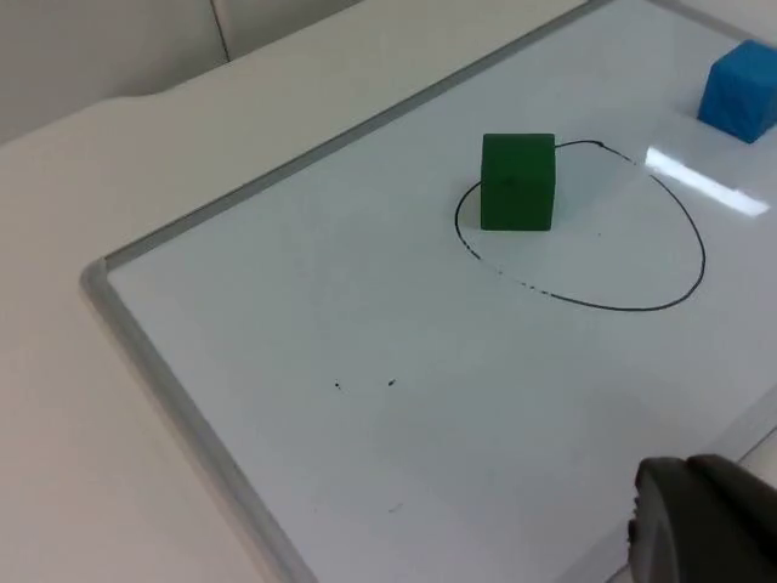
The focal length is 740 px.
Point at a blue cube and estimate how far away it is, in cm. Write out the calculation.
Position in the image: (741, 89)
Endpoints: (731, 135), (758, 43)
Span in the image = √((758 − 731)² + (135 − 43)²) = 96 px
Actual span ≈ 7.1 cm
Depth = focal length × actual span / span in the image = 740 × 7.1 / 96 = 54.7 cm
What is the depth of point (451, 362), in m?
0.47
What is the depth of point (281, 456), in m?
0.43
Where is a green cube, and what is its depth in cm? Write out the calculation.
Position in the image: (517, 182)
Endpoints: (517, 134), (517, 231)
Span in the image = 231 − 134 = 97 px
Actual span ≈ 6.8 cm
Depth = focal length × actual span / span in the image = 740 × 6.8 / 97 = 51.9 cm
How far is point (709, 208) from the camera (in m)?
0.54
